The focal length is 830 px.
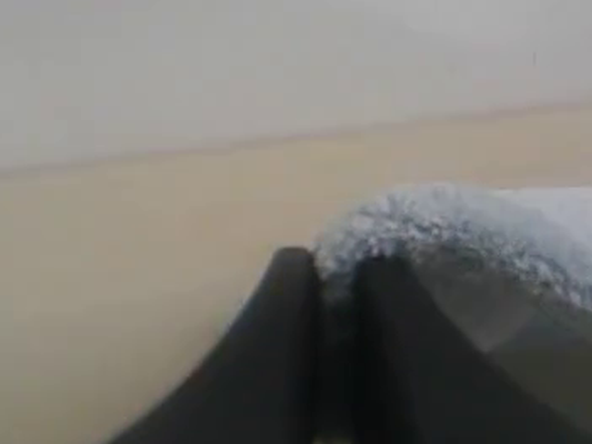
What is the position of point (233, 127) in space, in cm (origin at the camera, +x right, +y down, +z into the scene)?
(-3.8, -5.8, 50.6)

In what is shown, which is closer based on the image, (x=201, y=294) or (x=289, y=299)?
(x=289, y=299)

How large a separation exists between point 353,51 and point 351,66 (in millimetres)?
11

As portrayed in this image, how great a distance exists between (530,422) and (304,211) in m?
0.445

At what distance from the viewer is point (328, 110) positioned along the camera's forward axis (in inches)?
19.39

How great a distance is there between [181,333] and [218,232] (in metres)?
0.076

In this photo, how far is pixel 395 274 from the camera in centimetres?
10.6

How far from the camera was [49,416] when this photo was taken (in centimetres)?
44.8

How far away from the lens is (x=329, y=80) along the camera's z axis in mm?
473

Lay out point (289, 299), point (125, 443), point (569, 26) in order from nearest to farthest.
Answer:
point (125, 443), point (289, 299), point (569, 26)

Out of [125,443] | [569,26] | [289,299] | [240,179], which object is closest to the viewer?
[125,443]

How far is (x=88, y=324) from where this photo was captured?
0.486 m

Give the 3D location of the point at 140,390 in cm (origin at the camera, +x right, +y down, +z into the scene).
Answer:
(-8.0, 8.6, 45.1)

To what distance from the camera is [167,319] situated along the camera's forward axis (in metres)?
0.480

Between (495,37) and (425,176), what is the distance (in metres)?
0.105

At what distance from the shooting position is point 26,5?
17.38 inches

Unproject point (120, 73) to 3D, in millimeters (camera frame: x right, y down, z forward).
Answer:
(-100, -85, 472)

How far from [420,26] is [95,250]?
9.54 inches

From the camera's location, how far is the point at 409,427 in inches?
2.89

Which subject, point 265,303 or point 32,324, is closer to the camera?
point 265,303

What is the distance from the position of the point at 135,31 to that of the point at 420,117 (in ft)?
0.578

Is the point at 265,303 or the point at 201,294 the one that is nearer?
the point at 265,303

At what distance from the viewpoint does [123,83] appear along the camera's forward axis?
0.478m
